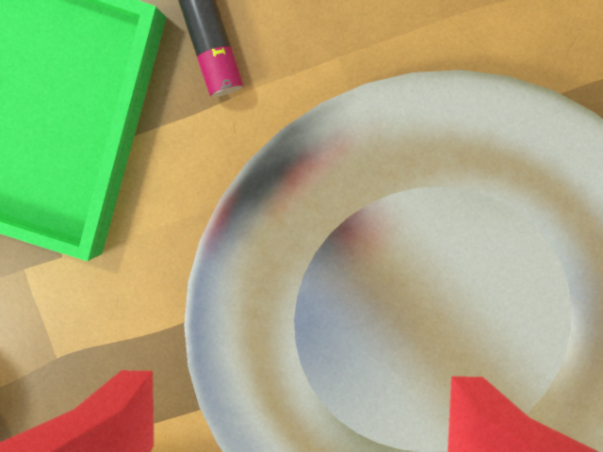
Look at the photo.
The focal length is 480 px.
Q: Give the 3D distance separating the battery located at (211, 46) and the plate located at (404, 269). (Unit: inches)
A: 4.7 inches.
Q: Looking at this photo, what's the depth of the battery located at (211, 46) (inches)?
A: 7.3 inches.
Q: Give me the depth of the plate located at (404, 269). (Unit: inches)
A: 8.2 inches.
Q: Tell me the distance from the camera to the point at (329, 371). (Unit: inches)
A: 8.5 inches.
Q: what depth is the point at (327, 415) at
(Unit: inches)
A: 8.6 inches.
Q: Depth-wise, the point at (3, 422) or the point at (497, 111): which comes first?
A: The point at (497, 111).
